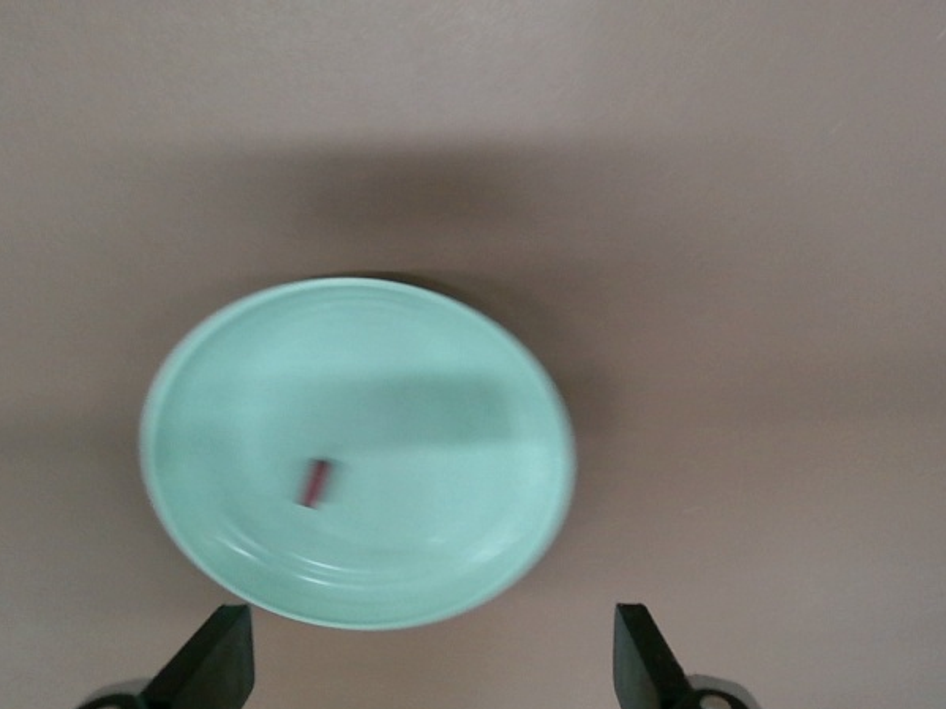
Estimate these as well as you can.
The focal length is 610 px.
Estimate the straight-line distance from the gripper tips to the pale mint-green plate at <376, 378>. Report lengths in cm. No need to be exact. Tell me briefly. From the fingertips, the distance to the pale mint-green plate at <376, 378> comes to 15 cm.
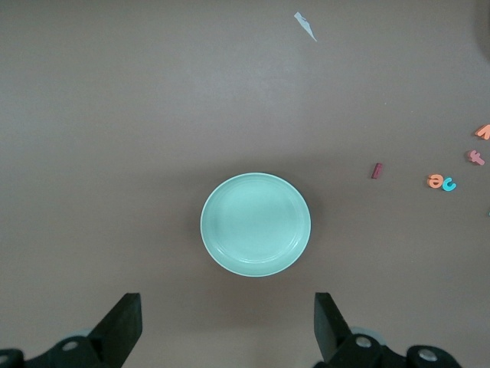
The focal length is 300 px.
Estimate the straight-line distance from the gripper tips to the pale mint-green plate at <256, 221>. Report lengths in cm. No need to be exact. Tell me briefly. From the fingertips, the distance to the pale mint-green plate at <256, 221> comes to 39 cm.
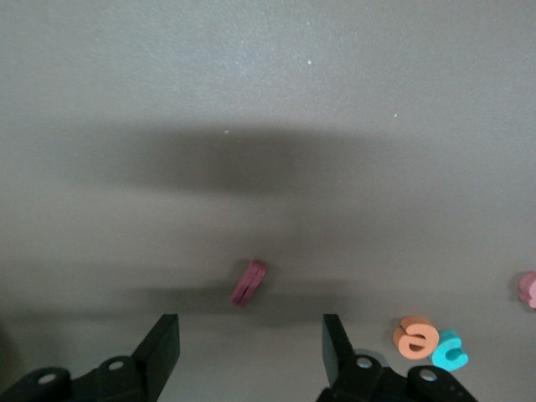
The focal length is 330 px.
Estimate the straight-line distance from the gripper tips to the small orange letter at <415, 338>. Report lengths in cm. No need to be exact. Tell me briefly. From the fingertips, the distance to the small orange letter at <415, 338> comes to 10 cm.
